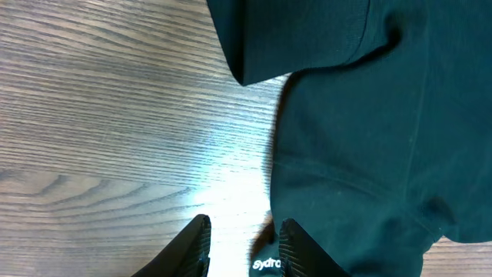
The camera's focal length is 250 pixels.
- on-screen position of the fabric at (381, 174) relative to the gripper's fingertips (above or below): Above.
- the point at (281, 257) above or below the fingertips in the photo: Below.
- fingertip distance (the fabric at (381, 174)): 0.156 m.
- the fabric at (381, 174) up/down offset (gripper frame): Down: 0.043 m.
